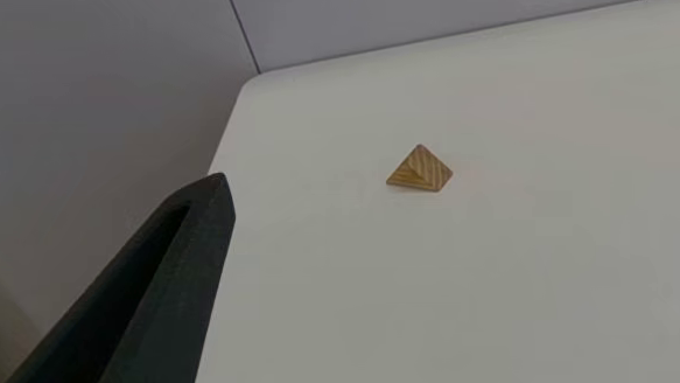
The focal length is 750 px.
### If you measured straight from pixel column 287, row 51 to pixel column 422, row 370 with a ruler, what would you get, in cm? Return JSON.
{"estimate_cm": 46.0}

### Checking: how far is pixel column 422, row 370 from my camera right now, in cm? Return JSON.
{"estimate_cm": 42.3}

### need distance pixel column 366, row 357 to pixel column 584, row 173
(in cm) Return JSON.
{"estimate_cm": 21.0}

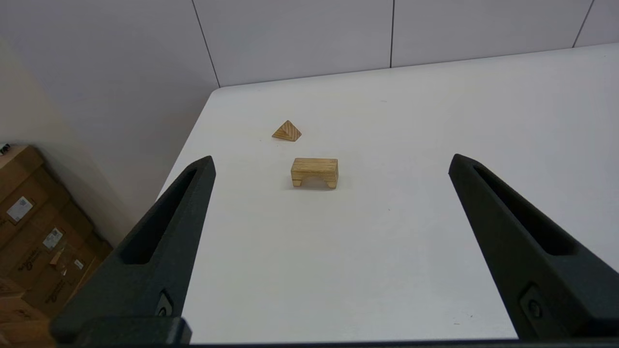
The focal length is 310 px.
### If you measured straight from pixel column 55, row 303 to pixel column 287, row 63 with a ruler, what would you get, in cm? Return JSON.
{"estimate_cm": 102.7}

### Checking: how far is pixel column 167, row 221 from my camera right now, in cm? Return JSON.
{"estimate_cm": 9.2}

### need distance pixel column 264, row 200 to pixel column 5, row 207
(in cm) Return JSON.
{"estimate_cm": 85.3}

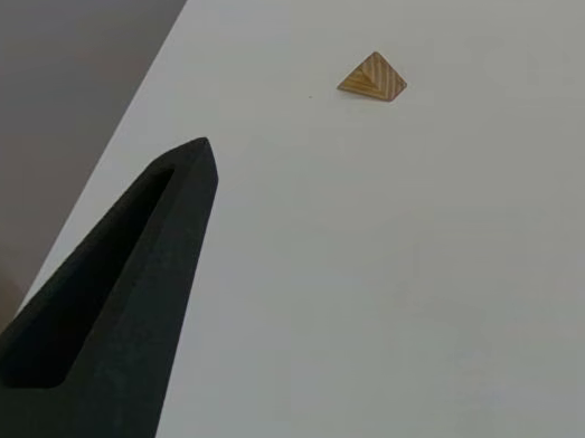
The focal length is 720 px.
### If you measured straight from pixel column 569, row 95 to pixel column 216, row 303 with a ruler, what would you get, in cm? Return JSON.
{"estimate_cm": 27.8}

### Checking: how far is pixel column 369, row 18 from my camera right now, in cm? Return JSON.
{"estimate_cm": 61.4}

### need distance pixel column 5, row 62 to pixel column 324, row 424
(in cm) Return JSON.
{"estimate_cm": 68.6}

